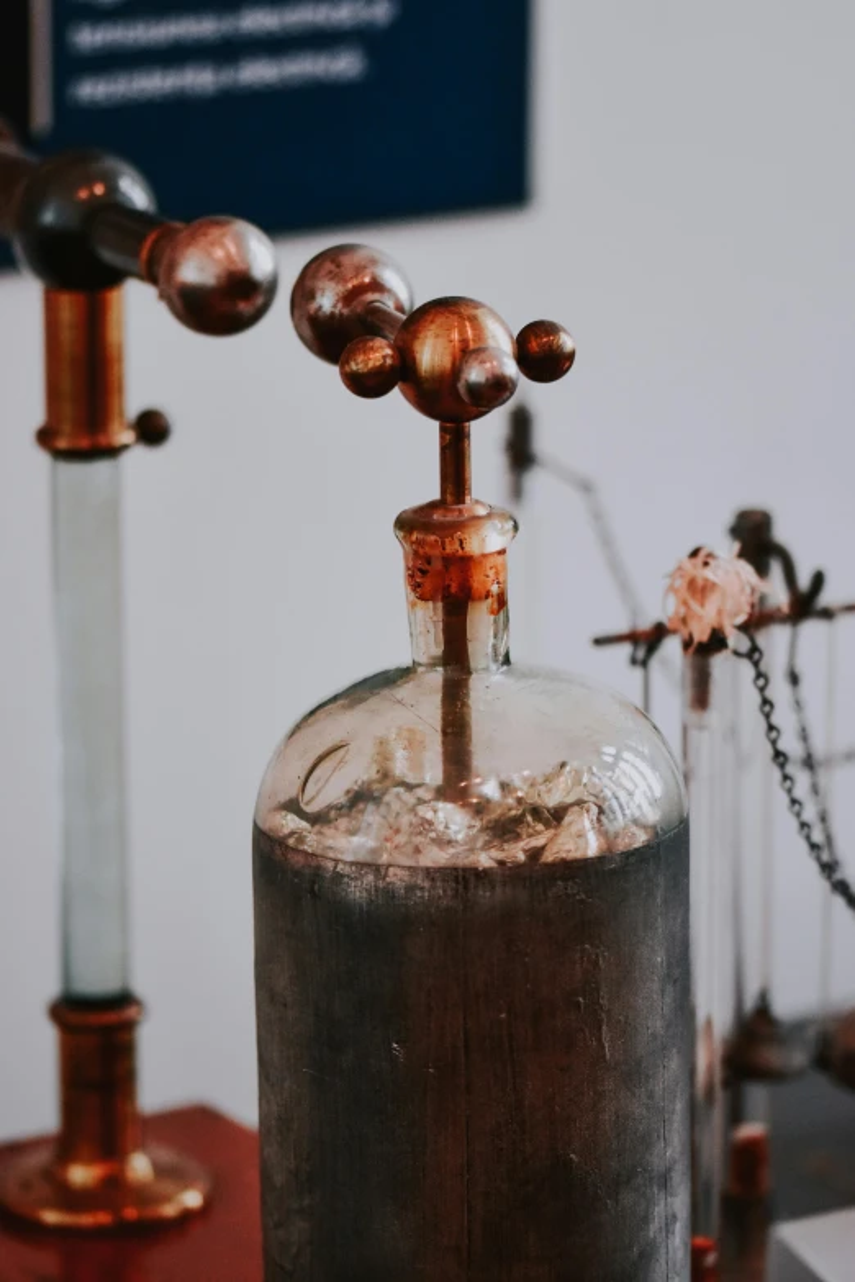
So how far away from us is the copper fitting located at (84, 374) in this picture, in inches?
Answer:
49.6
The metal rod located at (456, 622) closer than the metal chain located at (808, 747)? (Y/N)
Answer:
Y
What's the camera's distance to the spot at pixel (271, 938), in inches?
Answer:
38.0
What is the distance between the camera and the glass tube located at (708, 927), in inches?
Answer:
46.5
